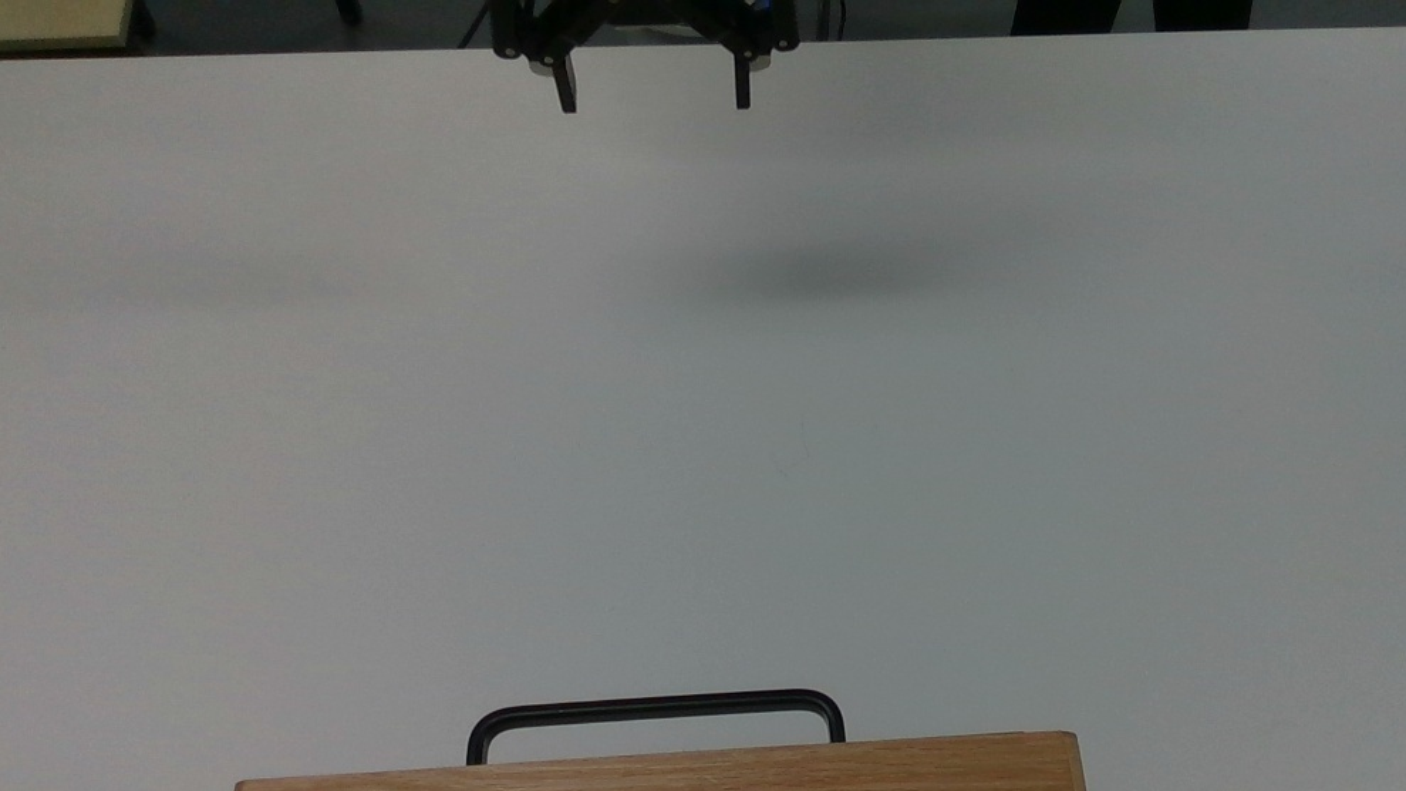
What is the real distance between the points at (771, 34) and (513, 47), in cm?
12.9
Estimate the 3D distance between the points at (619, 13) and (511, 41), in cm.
5.8
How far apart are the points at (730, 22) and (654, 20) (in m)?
0.037
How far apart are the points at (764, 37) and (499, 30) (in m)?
0.131
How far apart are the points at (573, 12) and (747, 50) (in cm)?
8.8
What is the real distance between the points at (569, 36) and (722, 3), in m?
0.078
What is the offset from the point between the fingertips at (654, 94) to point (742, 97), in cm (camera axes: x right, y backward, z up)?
4.8, 1.1, -0.5
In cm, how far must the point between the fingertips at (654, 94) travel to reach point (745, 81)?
5.3
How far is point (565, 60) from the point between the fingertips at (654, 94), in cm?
5.4
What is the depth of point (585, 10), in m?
0.608
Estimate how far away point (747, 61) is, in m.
0.659
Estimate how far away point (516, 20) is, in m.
0.617
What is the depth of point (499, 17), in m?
0.616
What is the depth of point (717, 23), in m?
0.619
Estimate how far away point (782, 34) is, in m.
0.634
